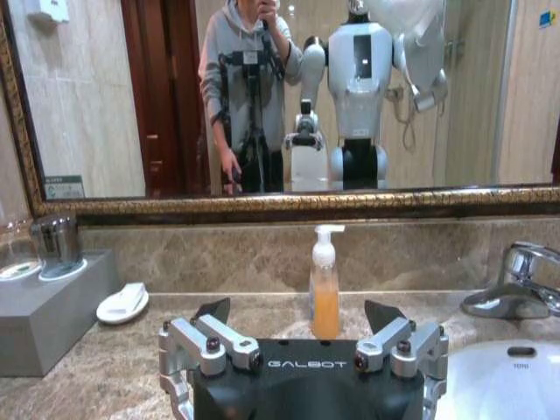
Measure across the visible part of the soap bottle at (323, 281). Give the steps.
True size ≈ 4.1 cm
Endpoints: (309, 281), (337, 282)
Size in pixels = √((337 - 309)² + (282 - 281)²) = 28 px
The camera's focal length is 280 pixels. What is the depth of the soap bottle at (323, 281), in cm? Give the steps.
Distance = focal length · true size / size in pixels = 280 · 4.1 / 28 = 41.0 cm
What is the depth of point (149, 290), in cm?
53.6
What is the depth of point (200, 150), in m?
1.595
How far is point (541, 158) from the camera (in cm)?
146.9
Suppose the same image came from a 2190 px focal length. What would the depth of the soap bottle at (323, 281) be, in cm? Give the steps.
Distance = focal length · true size / size in pixels = 2190 · 4.1 / 28 = 320.7 cm
